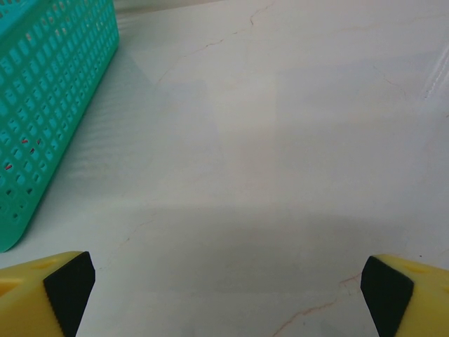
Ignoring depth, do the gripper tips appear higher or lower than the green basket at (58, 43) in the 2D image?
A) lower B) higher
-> A)
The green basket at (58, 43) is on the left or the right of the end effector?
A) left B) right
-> A)
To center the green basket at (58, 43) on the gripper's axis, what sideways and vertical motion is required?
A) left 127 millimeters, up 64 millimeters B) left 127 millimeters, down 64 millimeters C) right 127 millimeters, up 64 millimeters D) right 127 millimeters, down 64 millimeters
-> A)
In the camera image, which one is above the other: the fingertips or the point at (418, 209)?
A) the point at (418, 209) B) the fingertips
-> A)
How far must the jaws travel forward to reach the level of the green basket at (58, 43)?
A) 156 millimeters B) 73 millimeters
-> A)
